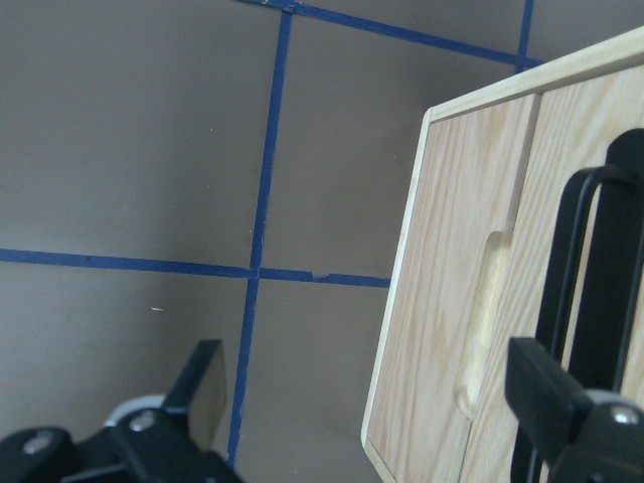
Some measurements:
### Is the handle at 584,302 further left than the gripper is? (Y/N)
N

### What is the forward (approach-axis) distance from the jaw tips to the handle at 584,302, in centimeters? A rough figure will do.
6cm

